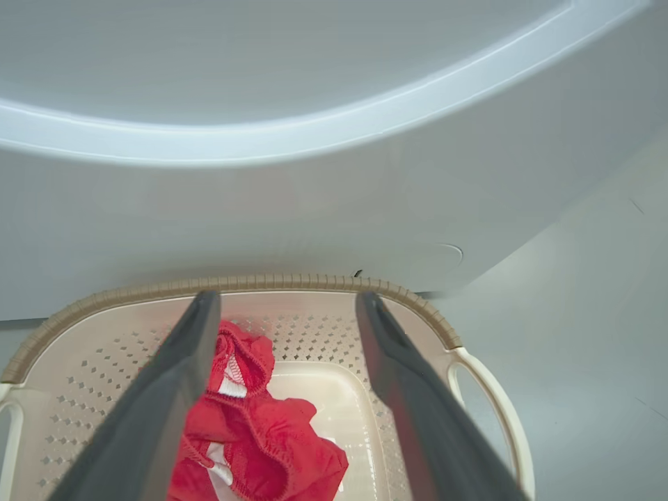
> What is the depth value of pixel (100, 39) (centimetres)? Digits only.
11.2
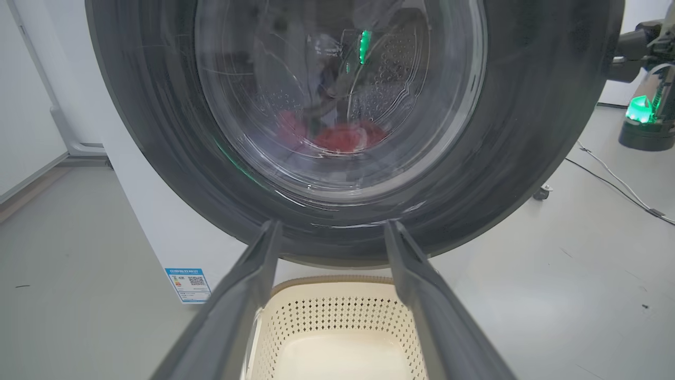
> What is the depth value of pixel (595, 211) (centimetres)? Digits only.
88.4
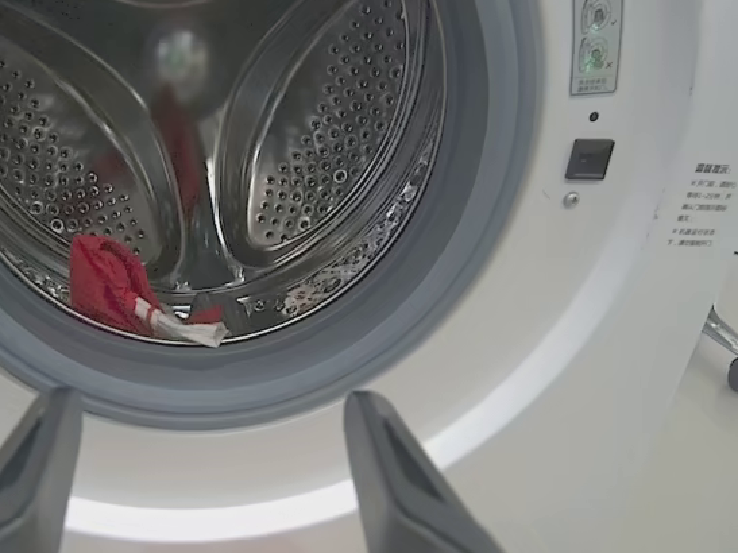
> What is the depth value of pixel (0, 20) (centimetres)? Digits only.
52.3
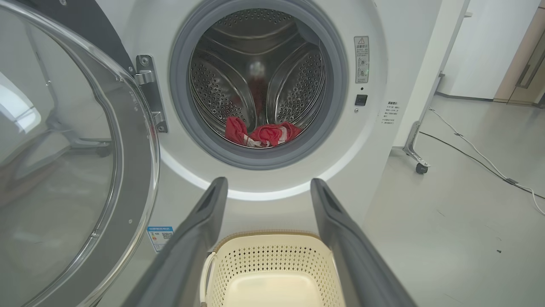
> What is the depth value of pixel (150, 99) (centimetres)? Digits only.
35.4
